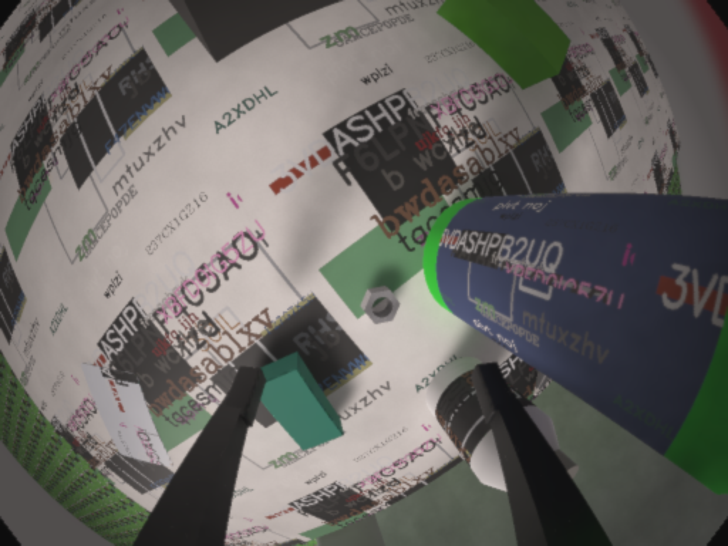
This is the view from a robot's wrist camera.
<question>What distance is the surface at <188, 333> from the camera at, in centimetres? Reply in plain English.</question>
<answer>The depth is 12.0 centimeters.</answer>
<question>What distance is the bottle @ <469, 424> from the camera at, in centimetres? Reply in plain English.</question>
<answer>The depth is 11.3 centimeters.</answer>
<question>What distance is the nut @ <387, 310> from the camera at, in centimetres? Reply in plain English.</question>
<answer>The depth is 13.6 centimeters.</answer>
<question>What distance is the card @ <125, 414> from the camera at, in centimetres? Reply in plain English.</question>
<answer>The depth is 11.6 centimeters.</answer>
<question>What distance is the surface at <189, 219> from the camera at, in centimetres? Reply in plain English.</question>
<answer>The depth is 11.0 centimeters.</answer>
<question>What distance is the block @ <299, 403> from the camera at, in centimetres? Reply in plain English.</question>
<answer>The depth is 12.1 centimeters.</answer>
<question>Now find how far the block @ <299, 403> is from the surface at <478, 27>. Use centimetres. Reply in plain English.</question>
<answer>roughly 23.6 centimeters</answer>
